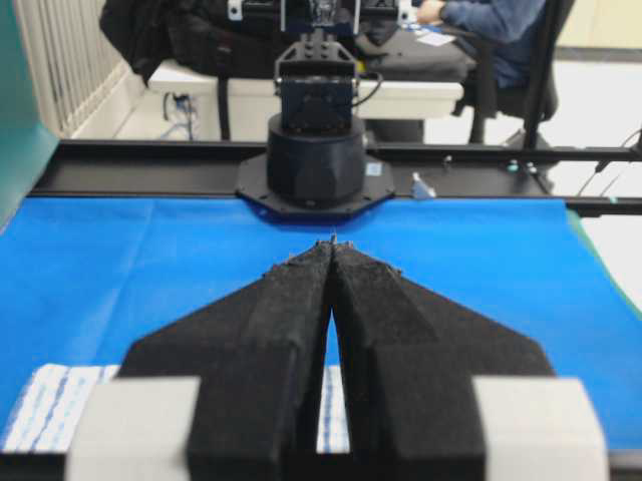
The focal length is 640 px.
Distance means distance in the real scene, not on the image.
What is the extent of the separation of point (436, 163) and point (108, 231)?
366 mm

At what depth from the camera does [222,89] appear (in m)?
1.357

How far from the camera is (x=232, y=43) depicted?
51.38 inches

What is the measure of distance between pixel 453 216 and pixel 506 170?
143mm

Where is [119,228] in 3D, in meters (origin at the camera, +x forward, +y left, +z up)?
(0.581, 0.172, 0.005)

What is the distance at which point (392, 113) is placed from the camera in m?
1.367

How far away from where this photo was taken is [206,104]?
4.625 ft

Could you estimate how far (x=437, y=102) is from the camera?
1.355 meters

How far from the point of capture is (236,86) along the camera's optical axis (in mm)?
1375

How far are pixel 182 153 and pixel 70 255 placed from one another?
0.220 meters

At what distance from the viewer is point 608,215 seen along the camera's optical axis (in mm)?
647

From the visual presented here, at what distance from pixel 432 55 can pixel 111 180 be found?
35.59 inches

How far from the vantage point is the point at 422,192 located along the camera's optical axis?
2.106 ft

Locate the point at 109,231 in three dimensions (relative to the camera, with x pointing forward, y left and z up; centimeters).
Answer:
(57.5, 17.9, 0.2)

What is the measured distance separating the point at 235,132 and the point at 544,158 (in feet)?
2.730

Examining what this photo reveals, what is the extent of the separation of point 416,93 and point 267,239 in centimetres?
87.2

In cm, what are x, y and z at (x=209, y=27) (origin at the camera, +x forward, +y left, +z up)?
(129.8, 20.2, 42.0)

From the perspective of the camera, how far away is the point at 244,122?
1.412 m
